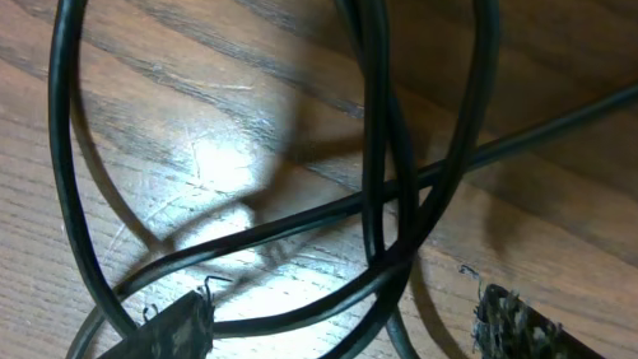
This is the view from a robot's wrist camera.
| the spot at pixel (614, 311) depth estimate | 11.0 cm |
| lens-to-spot at pixel (499, 237) distance | 10.7 cm |
| sensor-to-spot at pixel (103, 289) distance | 12.3 cm |
